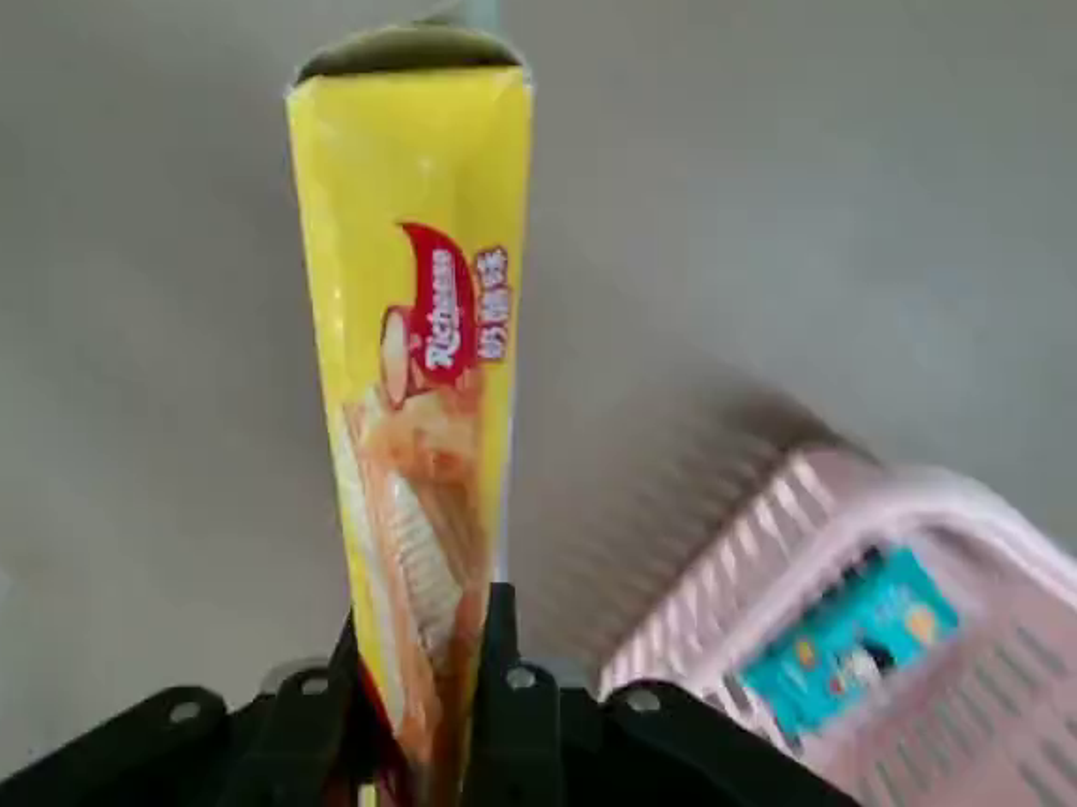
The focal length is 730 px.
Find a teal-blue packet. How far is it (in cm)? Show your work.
Position in the image: (886, 615)
Opposite edges: (771, 705), (933, 581)
Size in the image = √((933 − 771)² + (705 − 581)²) = 204 px
True size ≈ 12.2 cm
Distance = focal length × true size / size in the image = 730 × 12.2 / 204 = 43.7 cm
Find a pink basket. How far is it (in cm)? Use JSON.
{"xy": [974, 727], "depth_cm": 40.8}
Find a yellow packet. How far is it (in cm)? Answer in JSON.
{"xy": [409, 115], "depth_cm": 9.5}
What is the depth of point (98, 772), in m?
0.091
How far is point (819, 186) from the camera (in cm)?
42.5
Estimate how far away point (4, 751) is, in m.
0.592
